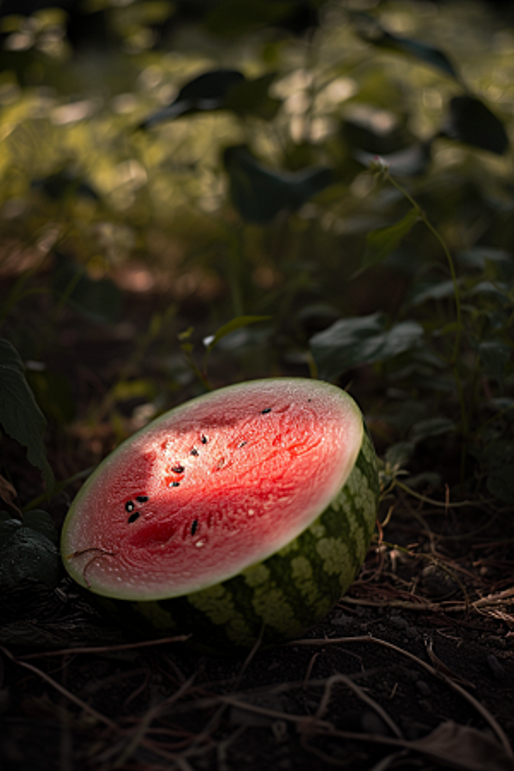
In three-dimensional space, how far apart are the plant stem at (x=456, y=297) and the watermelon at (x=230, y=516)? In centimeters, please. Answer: Approx. 28.7cm
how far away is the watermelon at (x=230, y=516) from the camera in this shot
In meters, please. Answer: Approx. 0.577m
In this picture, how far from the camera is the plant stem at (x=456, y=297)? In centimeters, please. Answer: Approx. 71.8cm
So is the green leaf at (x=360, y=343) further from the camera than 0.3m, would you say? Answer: Yes
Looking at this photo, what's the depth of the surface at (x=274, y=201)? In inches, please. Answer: Approx. 38.3in
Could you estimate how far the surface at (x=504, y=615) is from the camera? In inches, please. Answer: Approx. 25.2in
